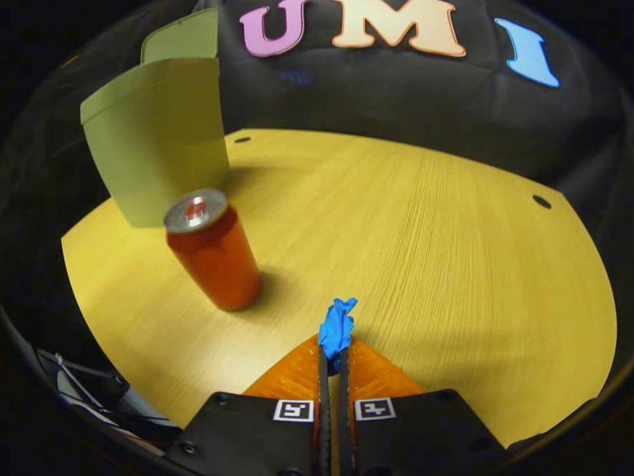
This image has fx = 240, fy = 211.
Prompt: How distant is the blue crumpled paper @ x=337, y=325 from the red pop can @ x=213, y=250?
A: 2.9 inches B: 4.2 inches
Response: B

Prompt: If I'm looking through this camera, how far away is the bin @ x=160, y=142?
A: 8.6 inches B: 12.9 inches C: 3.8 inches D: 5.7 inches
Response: A

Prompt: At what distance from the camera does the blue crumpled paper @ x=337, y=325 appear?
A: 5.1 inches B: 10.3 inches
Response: A

